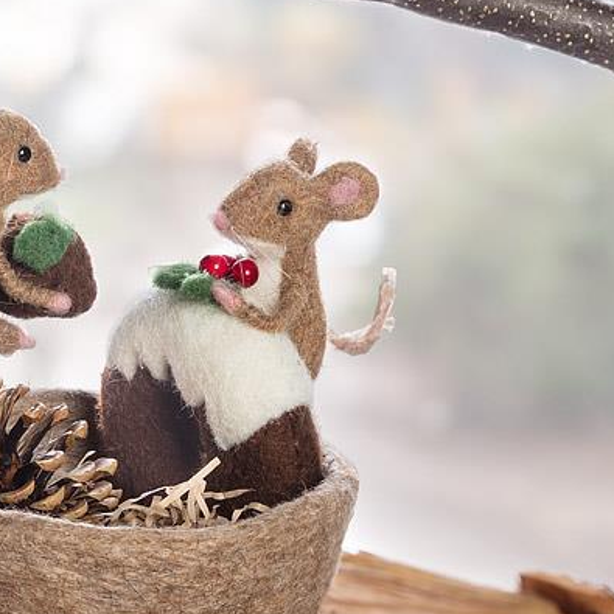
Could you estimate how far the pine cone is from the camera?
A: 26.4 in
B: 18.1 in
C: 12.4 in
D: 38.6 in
A

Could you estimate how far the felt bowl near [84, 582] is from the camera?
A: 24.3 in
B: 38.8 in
A

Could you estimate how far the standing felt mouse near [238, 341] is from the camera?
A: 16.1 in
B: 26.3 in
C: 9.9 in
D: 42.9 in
B

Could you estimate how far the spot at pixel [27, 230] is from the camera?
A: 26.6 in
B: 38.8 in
A

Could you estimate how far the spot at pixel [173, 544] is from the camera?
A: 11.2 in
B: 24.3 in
B

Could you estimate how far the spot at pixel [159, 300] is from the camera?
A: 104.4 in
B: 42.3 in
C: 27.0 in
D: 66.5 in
C

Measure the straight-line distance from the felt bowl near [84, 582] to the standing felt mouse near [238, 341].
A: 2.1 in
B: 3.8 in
B

